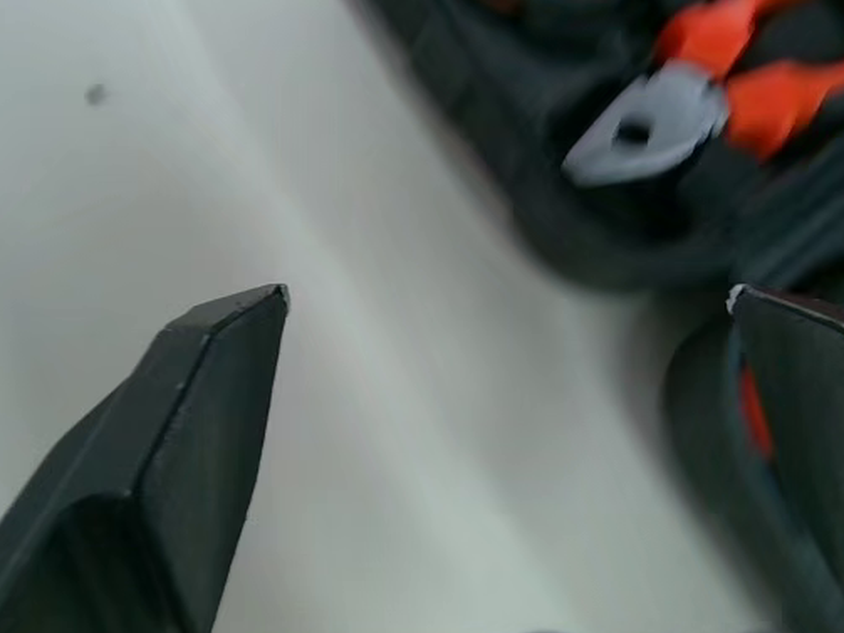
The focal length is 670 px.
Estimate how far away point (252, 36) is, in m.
0.152
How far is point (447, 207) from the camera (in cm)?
15.2
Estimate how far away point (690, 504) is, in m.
0.143
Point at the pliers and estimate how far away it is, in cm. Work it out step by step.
Pixel: (692, 103)
Edge pixels: (703, 3), (786, 145)
Size in pixels = sqrt((786 - 703)^2 + (145 - 3)^2) = 164 px
Real size: about 4.1 cm
Depth = focal length * real size / size in pixels = 670 * 4.1 / 164 = 16.7 cm
